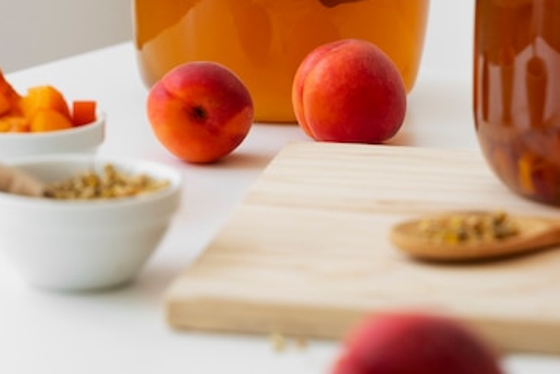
Q: Report the depth value at the whole peach at (x=349, y=93).
A: 45.7 inches.
Q: hey which is further back, the point at (x=375, y=299) or the point at (x=185, y=22)
A: The point at (x=185, y=22).
Q: Depth estimate for the point at (x=130, y=211), please.
A: 36.8 inches.
Q: How far is the point at (x=411, y=16) from me, looking through this camera?
A: 49.7 inches.
Q: Tell me the distance between the whole peach at (x=349, y=93) and the point at (x=130, y=211).
A: 9.8 inches.
